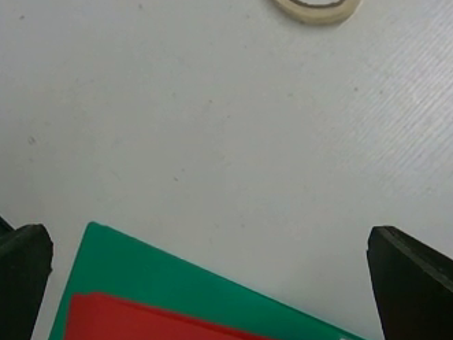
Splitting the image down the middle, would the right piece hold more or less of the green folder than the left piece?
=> Less.
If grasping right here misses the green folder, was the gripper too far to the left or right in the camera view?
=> Right.
